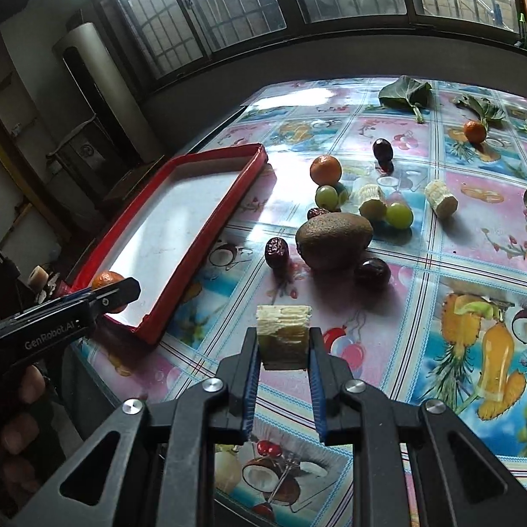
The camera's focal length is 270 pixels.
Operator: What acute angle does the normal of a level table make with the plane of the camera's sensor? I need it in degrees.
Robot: About 46 deg.
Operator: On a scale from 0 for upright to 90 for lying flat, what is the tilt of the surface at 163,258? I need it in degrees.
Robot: About 88 deg.
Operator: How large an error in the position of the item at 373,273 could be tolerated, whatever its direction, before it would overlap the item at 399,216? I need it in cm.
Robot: About 4.9cm.
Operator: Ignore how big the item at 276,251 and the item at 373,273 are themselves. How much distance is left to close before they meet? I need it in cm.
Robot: About 6.0cm.
